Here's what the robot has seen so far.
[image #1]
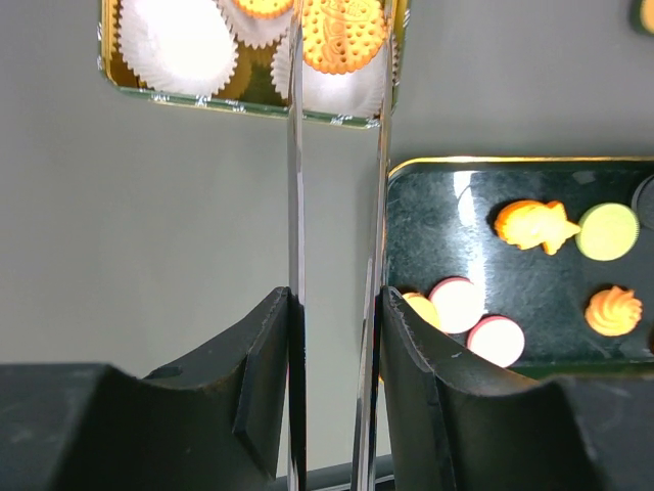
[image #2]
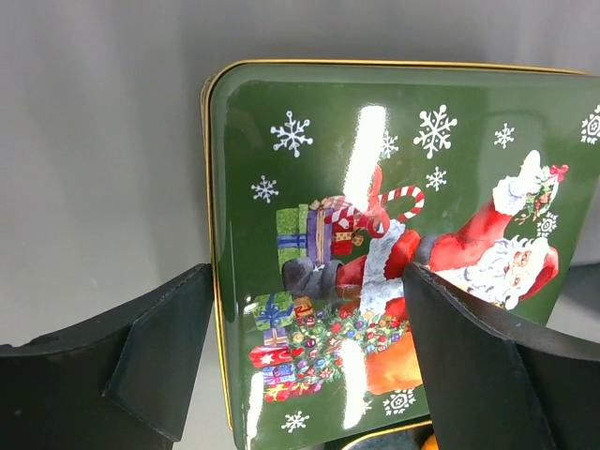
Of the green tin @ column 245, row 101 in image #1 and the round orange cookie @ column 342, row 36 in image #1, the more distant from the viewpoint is the green tin.
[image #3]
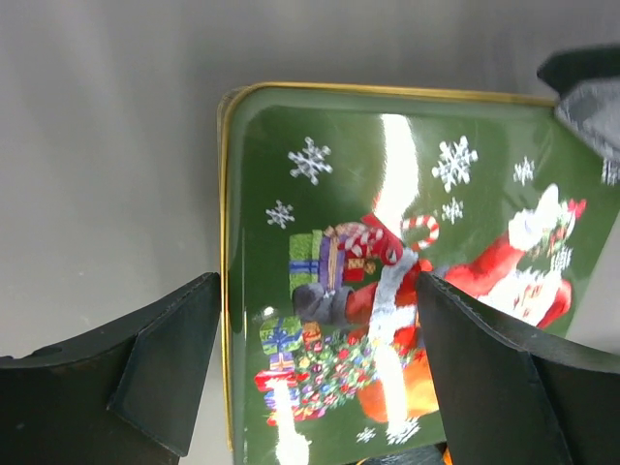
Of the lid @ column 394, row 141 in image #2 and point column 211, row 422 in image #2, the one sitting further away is point column 211, row 422 in image #2.
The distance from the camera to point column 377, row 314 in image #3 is 0.144 m.
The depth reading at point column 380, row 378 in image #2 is 0.164 m.
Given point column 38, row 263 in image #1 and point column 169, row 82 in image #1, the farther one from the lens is point column 38, row 263 in image #1.
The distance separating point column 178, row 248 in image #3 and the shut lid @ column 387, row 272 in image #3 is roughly 0.098 m.
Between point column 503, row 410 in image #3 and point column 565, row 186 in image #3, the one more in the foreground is point column 503, row 410 in image #3.
